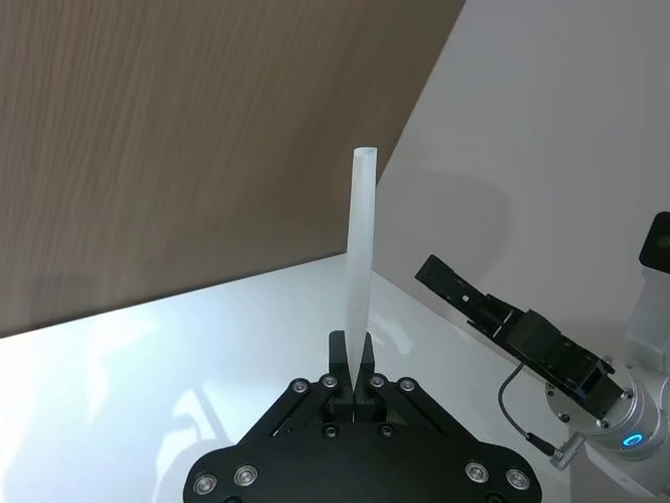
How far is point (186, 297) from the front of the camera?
1.697 feet

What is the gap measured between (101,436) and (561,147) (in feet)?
2.282

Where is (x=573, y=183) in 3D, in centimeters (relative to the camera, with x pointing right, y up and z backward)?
(37.2, 10.8, -63.6)

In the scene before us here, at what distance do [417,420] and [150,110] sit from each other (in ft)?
1.070

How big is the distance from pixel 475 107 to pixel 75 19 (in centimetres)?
60.4

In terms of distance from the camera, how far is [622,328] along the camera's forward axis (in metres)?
0.639

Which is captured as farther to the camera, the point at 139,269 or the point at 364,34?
the point at 364,34

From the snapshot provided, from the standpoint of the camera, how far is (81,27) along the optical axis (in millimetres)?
272

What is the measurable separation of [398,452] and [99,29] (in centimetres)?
32.2

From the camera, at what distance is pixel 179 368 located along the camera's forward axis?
0.409m

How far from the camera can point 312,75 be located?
0.487m

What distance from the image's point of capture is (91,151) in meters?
0.325

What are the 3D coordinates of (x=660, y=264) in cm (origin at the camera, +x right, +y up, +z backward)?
(22.6, -0.8, -28.2)

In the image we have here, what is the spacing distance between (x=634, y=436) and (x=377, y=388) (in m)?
0.241

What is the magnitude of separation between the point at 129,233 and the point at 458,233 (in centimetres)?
55.2

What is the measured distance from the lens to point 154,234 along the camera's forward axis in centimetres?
43.0

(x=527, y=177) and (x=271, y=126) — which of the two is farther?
(x=527, y=177)

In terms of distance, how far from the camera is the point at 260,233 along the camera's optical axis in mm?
591

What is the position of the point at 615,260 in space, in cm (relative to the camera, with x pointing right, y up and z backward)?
(42.9, -1.0, -62.3)

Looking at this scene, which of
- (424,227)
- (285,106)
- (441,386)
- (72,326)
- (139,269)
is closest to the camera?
(72,326)

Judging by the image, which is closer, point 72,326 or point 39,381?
point 39,381

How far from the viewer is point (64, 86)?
284 millimetres

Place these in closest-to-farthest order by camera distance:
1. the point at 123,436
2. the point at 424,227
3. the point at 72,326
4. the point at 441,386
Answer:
the point at 123,436 < the point at 72,326 < the point at 441,386 < the point at 424,227
